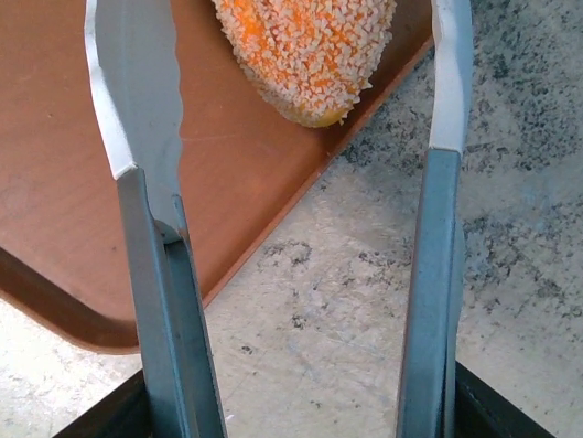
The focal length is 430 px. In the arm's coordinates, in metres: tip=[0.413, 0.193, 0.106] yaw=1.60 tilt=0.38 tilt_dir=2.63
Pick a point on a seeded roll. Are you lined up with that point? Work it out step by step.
Seeded roll: pixel (306, 38)
Where the gripper would land: (258, 274)
Error right in the image ≈ 0.011 m
Error up in the image ≈ 0.085 m
Image right, in the arm's axes = (cos(yaw), sin(yaw)) = (cos(1.60), sin(1.60)) = (-0.029, 1.000)
Image up, in the arm's axes = (-sin(yaw), cos(yaw)) = (-1.000, -0.029)
Move = error right × image right + error up × image up = 0.011 × (-0.029, 1.000) + 0.085 × (-1.000, -0.029) = (-0.085, 0.009) m
New position = tip + move = (0.413, 0.193) + (-0.085, 0.009) = (0.328, 0.202) m
Length of the move = √((-0.085)² + 0.009²) = 0.085 m
Lined up (within 0.02 m)? 0.085 ≥ 0.02, so no
